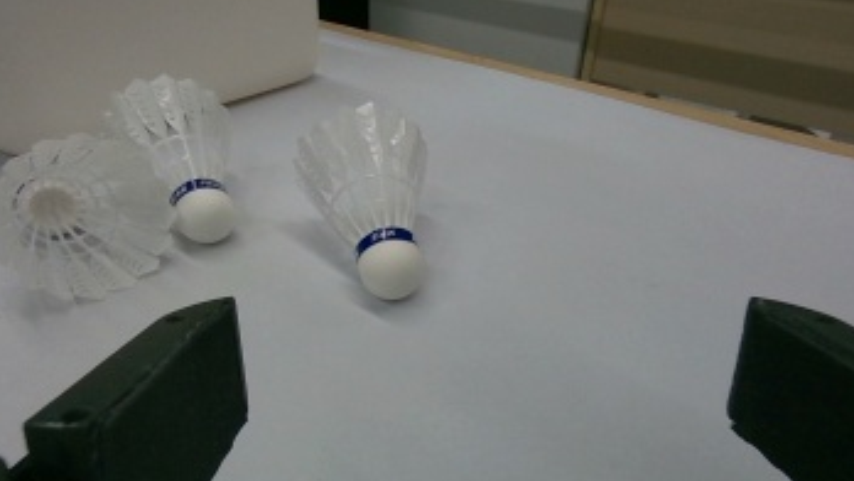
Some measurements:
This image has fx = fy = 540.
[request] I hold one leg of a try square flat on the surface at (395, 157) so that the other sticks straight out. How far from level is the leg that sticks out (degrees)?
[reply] 41°
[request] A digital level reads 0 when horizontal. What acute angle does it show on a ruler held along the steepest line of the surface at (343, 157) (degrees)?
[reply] 39°
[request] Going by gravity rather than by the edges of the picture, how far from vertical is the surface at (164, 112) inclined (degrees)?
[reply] 53°
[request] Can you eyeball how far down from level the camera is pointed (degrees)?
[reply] 33°
